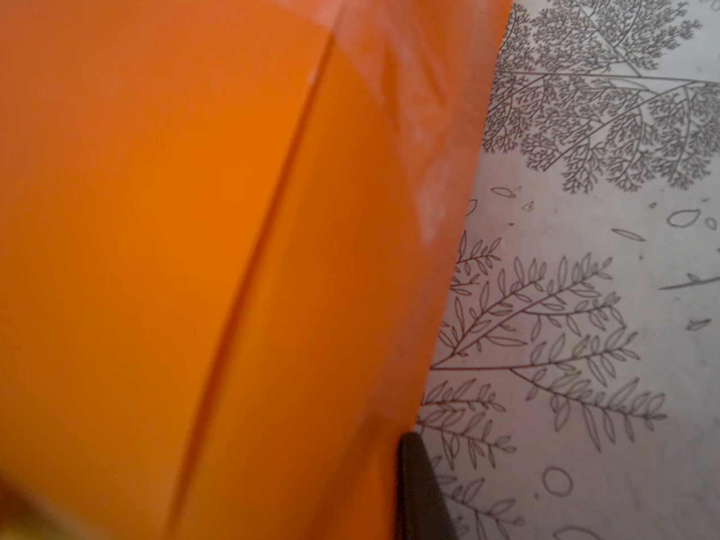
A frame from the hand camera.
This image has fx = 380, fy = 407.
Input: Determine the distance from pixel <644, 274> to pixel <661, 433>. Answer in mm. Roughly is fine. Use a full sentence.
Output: From pixel <644, 274> to pixel <661, 433> it is 37 mm.
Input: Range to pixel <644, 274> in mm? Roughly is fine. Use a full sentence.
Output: The camera is separated from pixel <644, 274> by 96 mm.
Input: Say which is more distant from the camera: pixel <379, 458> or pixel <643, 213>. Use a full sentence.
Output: In terms of distance to the camera, between pixel <379, 458> and pixel <643, 213> the larger belongs to pixel <643, 213>.
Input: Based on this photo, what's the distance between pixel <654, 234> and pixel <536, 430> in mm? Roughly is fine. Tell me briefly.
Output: Straight-line distance, pixel <654, 234> to pixel <536, 430>: 61 mm.
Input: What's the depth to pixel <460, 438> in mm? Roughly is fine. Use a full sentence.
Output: The camera sees pixel <460, 438> at a depth of 99 mm.
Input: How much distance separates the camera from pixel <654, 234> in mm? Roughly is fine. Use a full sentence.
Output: The camera is separated from pixel <654, 234> by 97 mm.
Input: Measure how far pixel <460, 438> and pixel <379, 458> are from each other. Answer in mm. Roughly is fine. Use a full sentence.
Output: The vector from pixel <460, 438> to pixel <379, 458> has a length of 31 mm.
